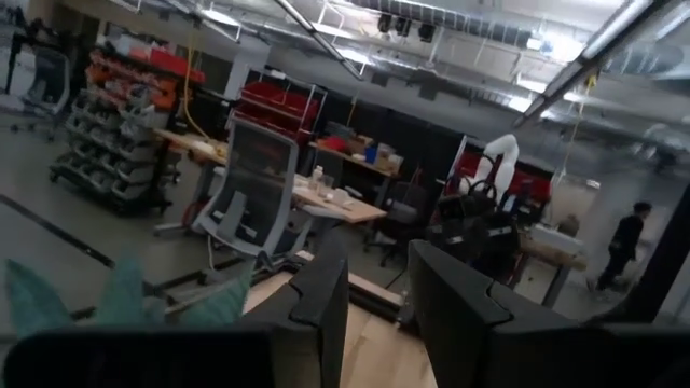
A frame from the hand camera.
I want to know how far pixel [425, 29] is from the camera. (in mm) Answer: About 4565 mm.
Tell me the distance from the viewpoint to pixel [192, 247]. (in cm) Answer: About 281.5 cm.
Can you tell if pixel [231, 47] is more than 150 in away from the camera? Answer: Yep.
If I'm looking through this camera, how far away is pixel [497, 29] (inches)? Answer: About 146.8 in.
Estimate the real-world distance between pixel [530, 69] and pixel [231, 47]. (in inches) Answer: About 160.5 in.
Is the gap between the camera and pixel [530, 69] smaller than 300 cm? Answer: Nope.
